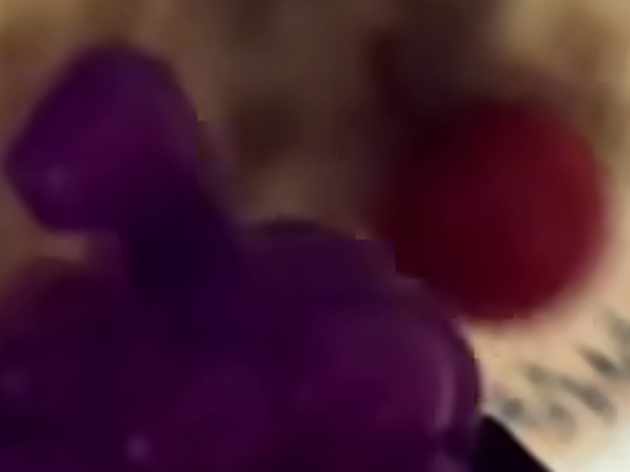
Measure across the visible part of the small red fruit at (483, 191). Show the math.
Real size: about 3.9 cm
Opposite edges: (437, 130), (564, 297)
Apparent size = sqrt((564 - 437)^2 + (297 - 130)^2) = 210 px
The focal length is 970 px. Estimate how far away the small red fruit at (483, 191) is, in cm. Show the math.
Depth = focal length * real size / apparent size = 970 * 3.9 / 210 = 18.0 cm
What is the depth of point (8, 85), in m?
0.188
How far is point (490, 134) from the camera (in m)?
0.169
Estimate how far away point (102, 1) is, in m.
0.184
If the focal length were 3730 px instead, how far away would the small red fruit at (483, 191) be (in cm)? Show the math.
Depth = focal length * real size / apparent size = 3730 * 3.9 / 210 = 69.3 cm
